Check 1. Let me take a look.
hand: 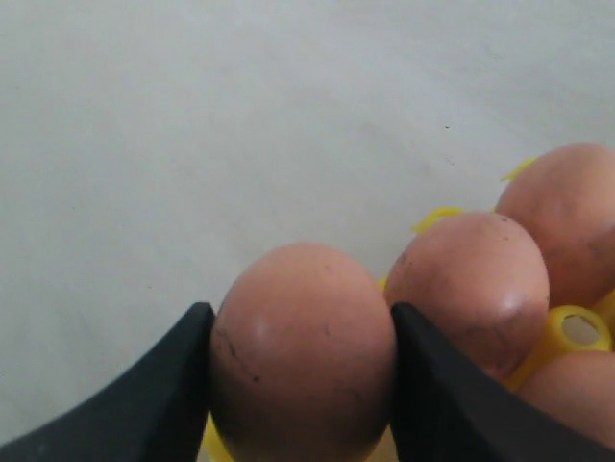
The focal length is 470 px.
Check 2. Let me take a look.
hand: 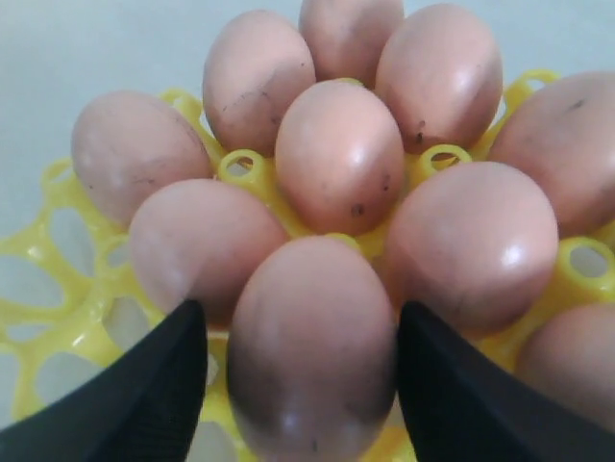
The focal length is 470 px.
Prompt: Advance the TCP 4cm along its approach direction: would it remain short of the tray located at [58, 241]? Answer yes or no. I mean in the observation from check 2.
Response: Yes.

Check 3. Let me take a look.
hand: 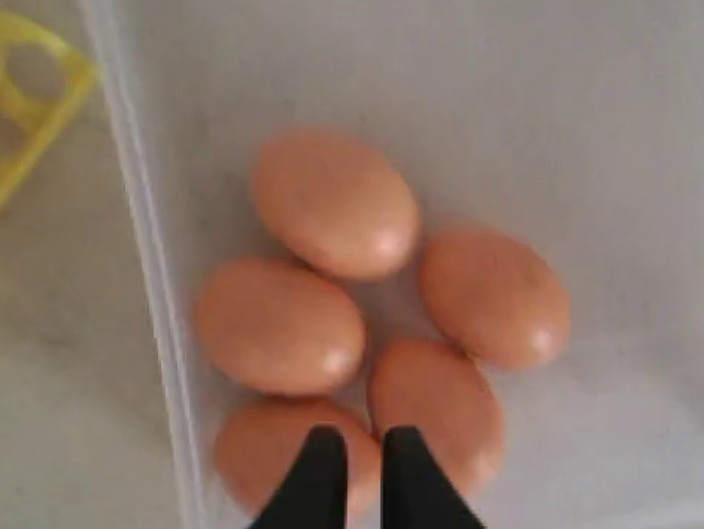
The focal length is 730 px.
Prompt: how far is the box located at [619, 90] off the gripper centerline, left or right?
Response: Right: 10.0cm.

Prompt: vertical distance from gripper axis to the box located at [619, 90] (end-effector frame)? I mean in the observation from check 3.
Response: Up: 4.0cm.

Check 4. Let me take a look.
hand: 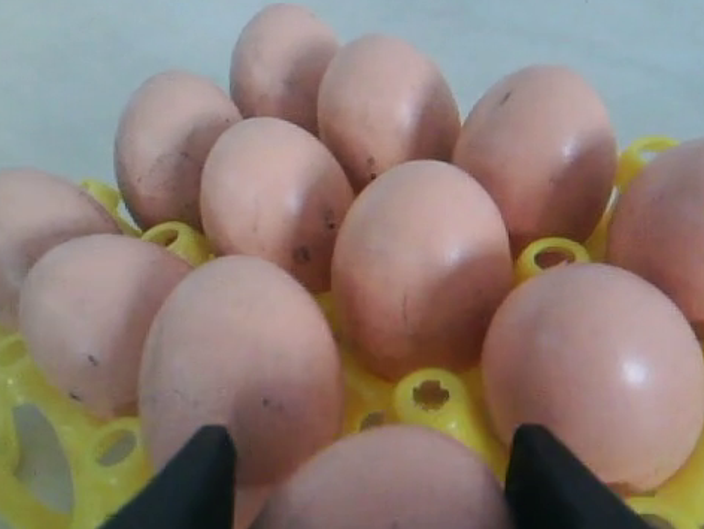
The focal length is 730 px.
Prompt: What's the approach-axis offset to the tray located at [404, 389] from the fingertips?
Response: About 3.5cm.

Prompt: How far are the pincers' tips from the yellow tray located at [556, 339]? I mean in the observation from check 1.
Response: About 6.5cm.

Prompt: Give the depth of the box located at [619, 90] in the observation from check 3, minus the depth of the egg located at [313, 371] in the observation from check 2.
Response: 20.3cm.

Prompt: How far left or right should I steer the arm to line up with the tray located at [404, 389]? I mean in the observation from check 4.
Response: Right: 0.7cm.

